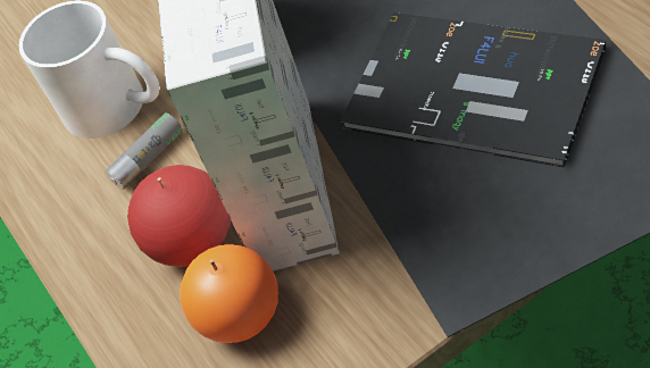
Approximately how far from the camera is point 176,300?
2.748 feet

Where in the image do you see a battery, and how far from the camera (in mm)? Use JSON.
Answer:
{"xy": [143, 151], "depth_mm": 911}

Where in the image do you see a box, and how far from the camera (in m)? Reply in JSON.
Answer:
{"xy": [241, 89], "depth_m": 0.684}

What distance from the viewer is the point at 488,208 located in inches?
32.43

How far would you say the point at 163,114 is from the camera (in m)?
0.958

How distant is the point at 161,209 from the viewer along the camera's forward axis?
2.642ft

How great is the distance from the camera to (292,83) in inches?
32.11

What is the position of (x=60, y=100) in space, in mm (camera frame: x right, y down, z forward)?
(-215, -68, 924)

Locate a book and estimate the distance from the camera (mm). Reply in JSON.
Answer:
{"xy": [477, 88], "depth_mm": 883}

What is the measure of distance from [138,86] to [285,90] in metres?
0.256

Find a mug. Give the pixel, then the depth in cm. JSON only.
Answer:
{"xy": [90, 78], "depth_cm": 90.8}

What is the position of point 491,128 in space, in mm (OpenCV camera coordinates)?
(125, -41, 855)

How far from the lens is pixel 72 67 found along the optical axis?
89.2 centimetres

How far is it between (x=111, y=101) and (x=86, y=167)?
5.9cm

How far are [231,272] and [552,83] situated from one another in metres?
0.292

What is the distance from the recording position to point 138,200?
0.818m

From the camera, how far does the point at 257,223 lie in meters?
0.785

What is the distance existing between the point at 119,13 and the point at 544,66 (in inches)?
15.91
